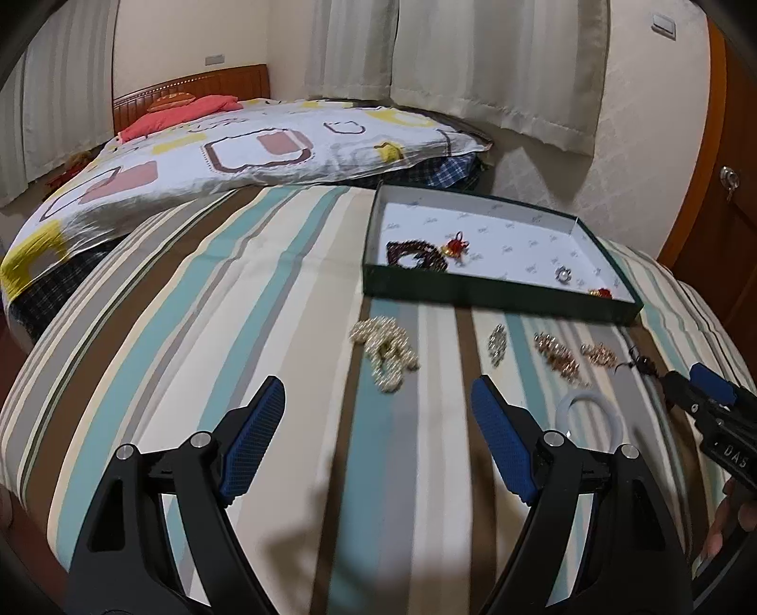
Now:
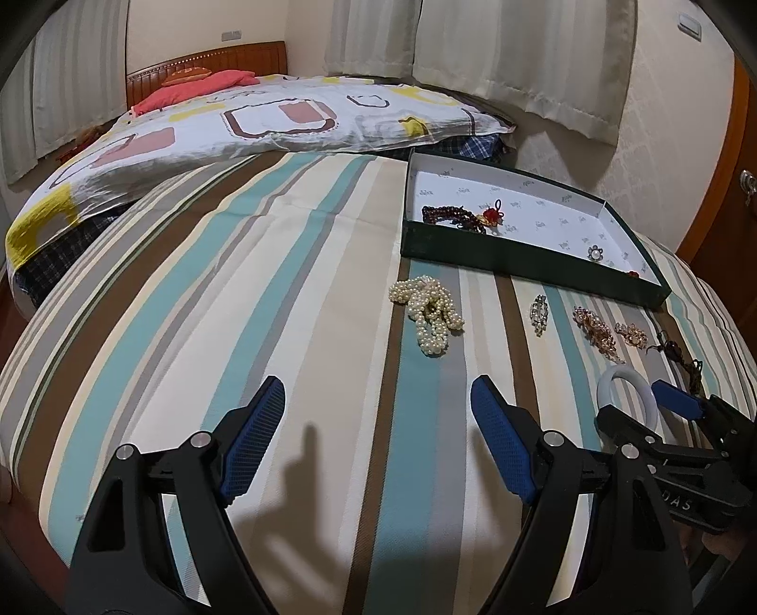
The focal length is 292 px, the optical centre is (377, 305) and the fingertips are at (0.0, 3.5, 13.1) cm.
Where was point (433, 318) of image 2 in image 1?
[388, 357]
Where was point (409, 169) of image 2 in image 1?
[375, 205]
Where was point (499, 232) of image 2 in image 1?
[463, 263]
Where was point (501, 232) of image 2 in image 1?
[465, 262]
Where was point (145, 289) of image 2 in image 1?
[133, 331]
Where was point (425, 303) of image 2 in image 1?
[381, 343]
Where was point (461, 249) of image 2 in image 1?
[421, 286]
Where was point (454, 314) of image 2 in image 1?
[408, 352]
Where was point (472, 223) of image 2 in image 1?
[435, 256]
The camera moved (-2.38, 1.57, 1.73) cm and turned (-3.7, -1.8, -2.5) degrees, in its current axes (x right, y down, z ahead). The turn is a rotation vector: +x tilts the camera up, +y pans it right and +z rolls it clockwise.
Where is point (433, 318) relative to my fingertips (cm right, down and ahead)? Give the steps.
Match in image 1: (388, 357)
Lens distortion: small
Without the rotation = (388, 357) rotated by (3.7, 1.8, 2.5) degrees = (395, 338)
Disparity in x = 395 − 433 = -38 px
Pixels from centre = 395 − 377 = 18 px
Depth = (focal length × move right − pixels from centre × move ahead) ÷ disparity = (292 × (-2.38) − 18 × 1.73) ÷ (-38) = (-694.96 − 31.14) ÷ (-38) = -726.1 ÷ (-38) = 19.1 cm
Right of the camera = (x − centre x) × depth ÷ focal length = (433 − 377) × 19.1 ÷ 292 = 3.7 cm
Down from the camera = (y − centre y) × depth ÷ focal length = (318 − 305) × 19.1 ÷ 292 = 0.9 cm
From the fingertips = (right, down, depth) − fingertips = (3.7, 0.9, 19.1) − (0.0, 3.5, 13.1) = (3.7, -2.6, 6.0) cm
Between the fingers? no
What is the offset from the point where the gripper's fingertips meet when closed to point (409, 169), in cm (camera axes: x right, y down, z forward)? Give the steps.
Match in image 1: (375, 205)
Lens distortion: too large to triangulate
Depth ≈ 30.5 cm
Right of the camera ≈ 3.6 cm
Down from the camera ≈ -15.4 cm
From the fingertips = (right, down, depth) − fingertips = (3.6, -15.4, 30.5) − (0.0, 3.5, 13.1) = (3.6, -18.9, 17.4) cm
Between the fingers? no
